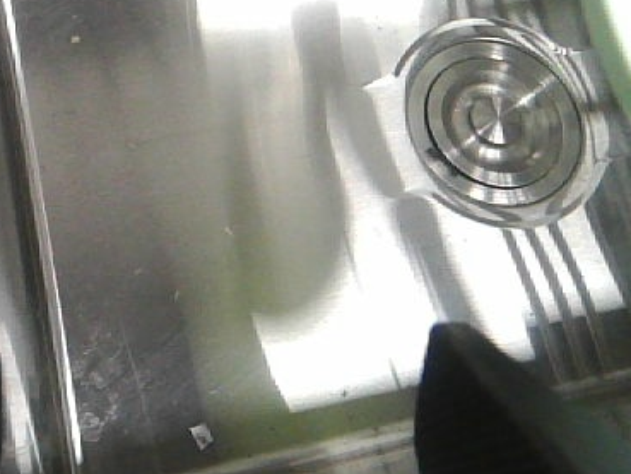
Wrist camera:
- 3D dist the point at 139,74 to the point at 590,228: 28.1 cm
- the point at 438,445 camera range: 11.5 cm
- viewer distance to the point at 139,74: 46.9 cm
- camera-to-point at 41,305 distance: 42.0 cm
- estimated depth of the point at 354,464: 44.4 cm
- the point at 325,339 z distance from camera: 46.4 cm
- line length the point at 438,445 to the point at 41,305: 34.2 cm
